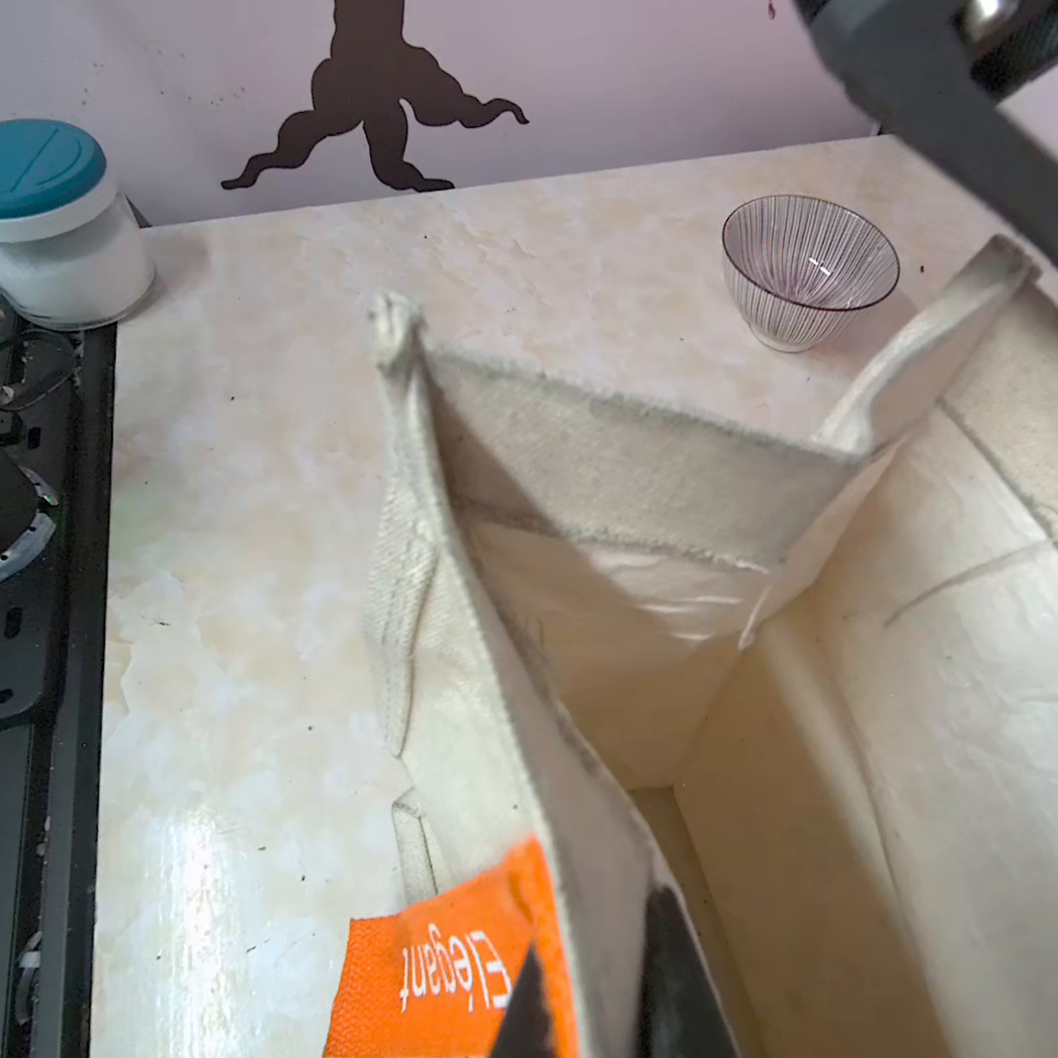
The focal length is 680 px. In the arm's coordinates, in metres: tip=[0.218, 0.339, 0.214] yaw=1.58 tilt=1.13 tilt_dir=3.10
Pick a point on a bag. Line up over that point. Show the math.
Bag: pixel (1043, 934)
Going straight down, the gripper lands at: (617, 934)
Gap right in the image ~ 0.094 m
Gap up in the image ~ 0.009 m
Image right, in the arm's axes = (cos(yaw), sin(yaw)) = (cos(1.58), sin(1.58)) = (-0.009, 1.000)
Image up, in the arm's axes = (-sin(yaw), cos(yaw)) = (-1.000, -0.009)
Move = gap right * image right + gap up * image up = 0.094 * (-0.009, 1.000) + 0.009 * (-1.000, -0.009) = (-0.010, 0.094) m
Target = tip + move = (0.218, 0.339) + (-0.010, 0.094) = (0.208, 0.433) m
Length of the move = sqrt((-0.010)**2 + 0.094**2) = 0.095 m
Lined up before moving (within 0.02 m)? 0.095 >= 0.02, so no
